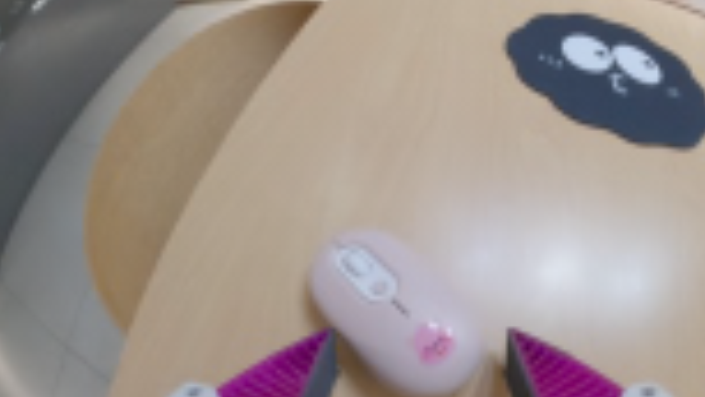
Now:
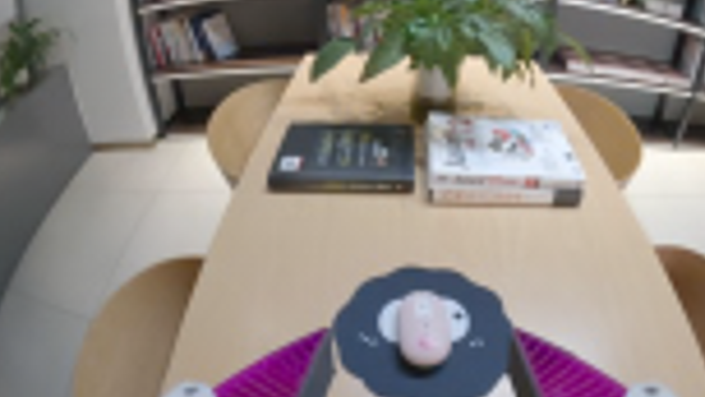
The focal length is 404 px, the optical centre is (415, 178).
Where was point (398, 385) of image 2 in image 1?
[595, 111]
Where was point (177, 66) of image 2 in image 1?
out of view
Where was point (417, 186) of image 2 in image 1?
out of view
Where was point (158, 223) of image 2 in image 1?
hidden
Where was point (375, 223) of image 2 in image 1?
out of view
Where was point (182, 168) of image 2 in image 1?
hidden
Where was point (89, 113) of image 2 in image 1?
out of view
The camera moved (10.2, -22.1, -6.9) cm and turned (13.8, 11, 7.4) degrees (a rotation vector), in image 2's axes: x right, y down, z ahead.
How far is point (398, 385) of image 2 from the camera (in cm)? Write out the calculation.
Match in image 1: (595, 111)
Lens distortion: too large to triangulate
Depth by eye ≈ 40.8 cm
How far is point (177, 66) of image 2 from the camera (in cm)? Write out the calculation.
Match in image 1: out of view, so can't triangulate
Depth by eye ≈ 201.0 cm
